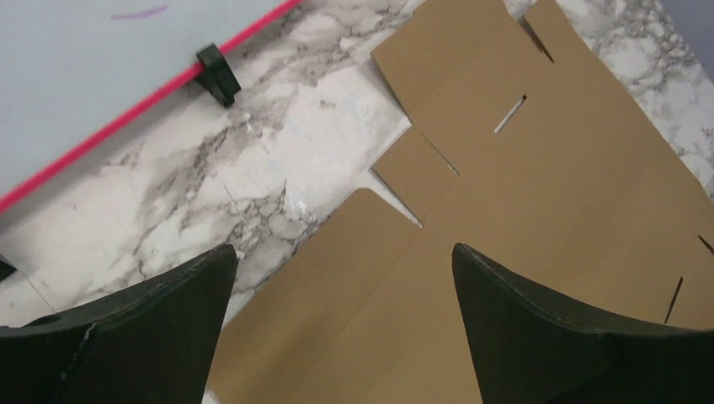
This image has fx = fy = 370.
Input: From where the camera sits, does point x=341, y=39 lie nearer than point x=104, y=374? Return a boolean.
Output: false
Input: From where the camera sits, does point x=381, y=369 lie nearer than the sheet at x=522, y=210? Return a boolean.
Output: true
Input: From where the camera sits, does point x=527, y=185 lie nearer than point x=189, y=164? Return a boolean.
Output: false
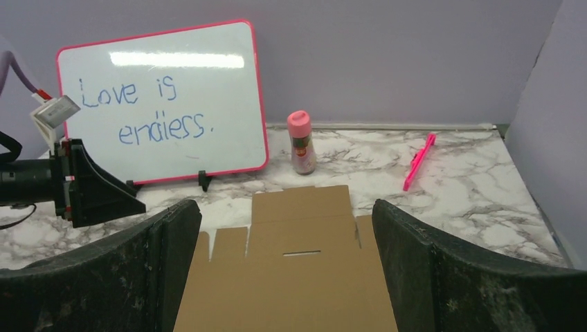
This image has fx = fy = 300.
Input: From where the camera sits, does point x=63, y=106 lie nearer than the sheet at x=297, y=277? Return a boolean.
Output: true
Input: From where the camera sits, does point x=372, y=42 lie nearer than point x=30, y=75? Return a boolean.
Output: true
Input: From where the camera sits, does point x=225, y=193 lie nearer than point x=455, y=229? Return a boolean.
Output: false
